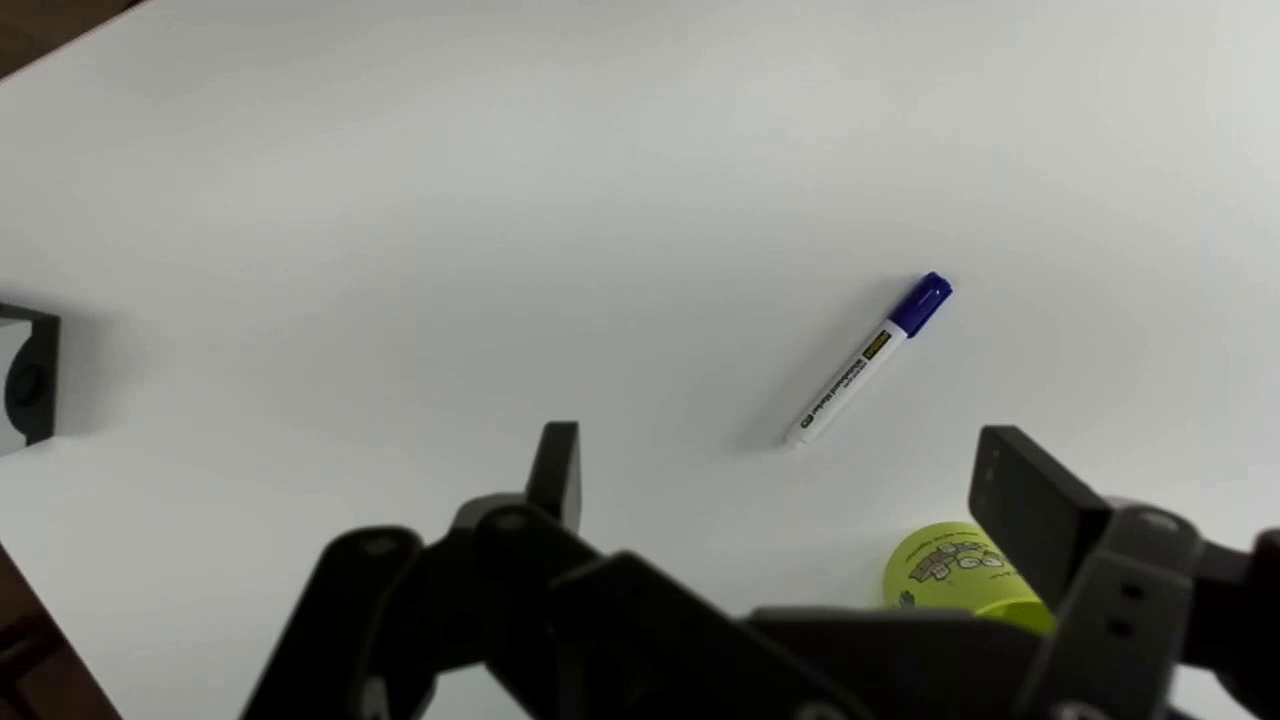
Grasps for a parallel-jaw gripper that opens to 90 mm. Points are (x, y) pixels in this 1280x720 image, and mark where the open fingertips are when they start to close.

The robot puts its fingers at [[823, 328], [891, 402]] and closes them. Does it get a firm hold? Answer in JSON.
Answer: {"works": true}

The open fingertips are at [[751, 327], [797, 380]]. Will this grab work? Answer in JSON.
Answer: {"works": false, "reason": "misses"}

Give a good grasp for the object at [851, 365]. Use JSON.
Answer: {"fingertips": [[839, 340], [887, 382]]}

